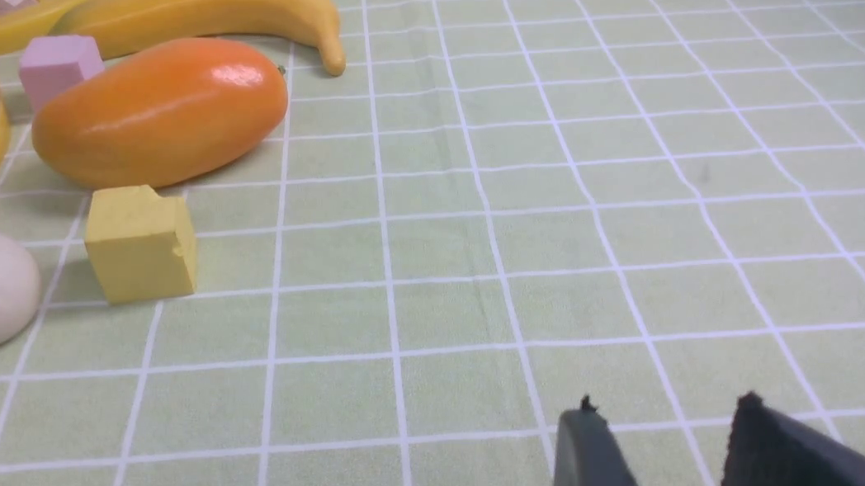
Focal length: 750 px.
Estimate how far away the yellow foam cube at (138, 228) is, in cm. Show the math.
True span ≈ 4.8 cm
Edges: (133, 186), (147, 299)
Apparent span = √((147 - 133)² + (299 - 186)²) = 114 px
Depth = focal length · true span / apparent span = 750 · 4.8 / 114 = 31.6 cm
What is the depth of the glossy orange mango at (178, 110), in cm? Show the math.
True span ≈ 11.9 cm
Edges: (48, 164), (278, 69)
Apparent span = √((278 - 48)² + (164 - 69)²) = 249 px
Depth = focal length · true span / apparent span = 750 · 11.9 / 249 = 35.8 cm
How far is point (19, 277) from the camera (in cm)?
29.5
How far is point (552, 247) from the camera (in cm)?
32.9
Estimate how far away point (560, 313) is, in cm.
30.1
